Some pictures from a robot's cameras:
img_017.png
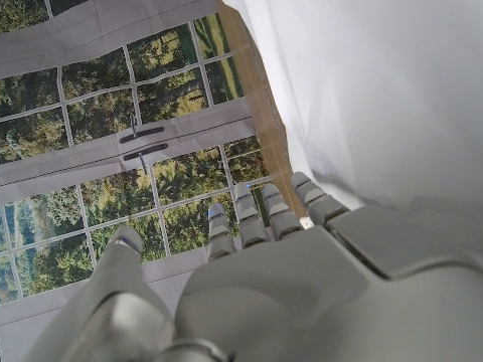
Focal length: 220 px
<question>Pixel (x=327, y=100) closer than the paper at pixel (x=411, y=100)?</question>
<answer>no</answer>
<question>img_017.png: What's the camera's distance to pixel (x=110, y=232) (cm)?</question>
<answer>I'd say 56.7 centimeters.</answer>
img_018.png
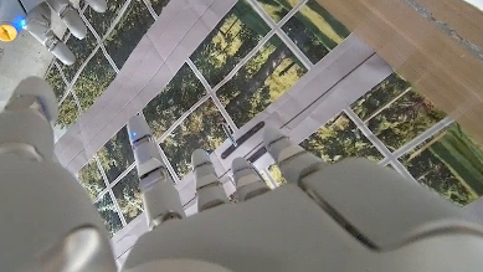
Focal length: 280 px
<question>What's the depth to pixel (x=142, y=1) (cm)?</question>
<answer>The depth is 77.5 centimeters.</answer>
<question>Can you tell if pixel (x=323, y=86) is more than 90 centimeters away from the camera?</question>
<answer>no</answer>
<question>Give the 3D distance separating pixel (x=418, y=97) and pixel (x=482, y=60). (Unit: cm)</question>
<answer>Approximately 26.2 centimeters.</answer>
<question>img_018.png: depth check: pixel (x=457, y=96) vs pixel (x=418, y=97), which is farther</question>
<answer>Pixel (x=418, y=97), by depth.</answer>
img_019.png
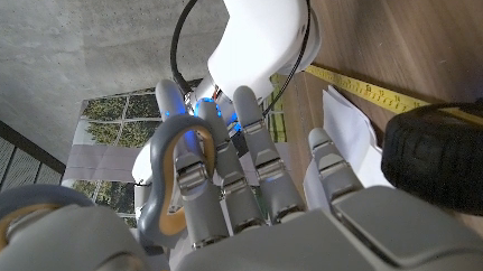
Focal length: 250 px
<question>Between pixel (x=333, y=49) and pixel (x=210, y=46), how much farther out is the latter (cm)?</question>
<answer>My estimate is 64.7 centimeters.</answer>
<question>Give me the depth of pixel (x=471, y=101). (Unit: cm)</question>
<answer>Roughly 17.0 centimeters from the viewpoint.</answer>
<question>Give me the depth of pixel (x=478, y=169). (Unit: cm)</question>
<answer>Around 10.1 centimeters.</answer>
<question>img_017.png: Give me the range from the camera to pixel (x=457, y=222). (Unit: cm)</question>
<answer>That's 8.5 centimeters.</answer>
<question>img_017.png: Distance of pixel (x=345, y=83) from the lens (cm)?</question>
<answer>The depth is 11.9 centimeters.</answer>
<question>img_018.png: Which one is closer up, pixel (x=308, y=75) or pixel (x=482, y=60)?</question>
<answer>It's pixel (x=482, y=60).</answer>
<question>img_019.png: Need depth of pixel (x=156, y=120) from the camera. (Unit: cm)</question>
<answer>About 101.8 centimeters from the camera.</answer>
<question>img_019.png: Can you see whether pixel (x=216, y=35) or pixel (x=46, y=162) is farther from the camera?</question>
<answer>Pixel (x=46, y=162) is further away.</answer>
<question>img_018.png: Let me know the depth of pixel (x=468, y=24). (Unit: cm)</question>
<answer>Maybe 30.9 centimeters.</answer>
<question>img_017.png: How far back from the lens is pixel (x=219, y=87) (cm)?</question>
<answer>That's 62.1 centimeters.</answer>
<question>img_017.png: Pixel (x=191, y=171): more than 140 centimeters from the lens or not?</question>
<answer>no</answer>
